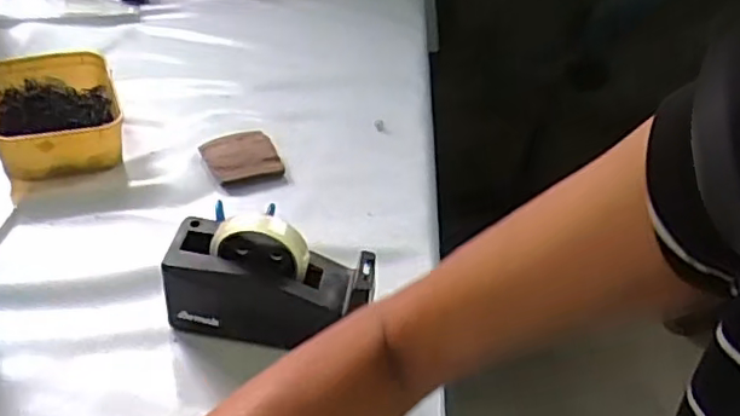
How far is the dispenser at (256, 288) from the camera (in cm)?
68.1
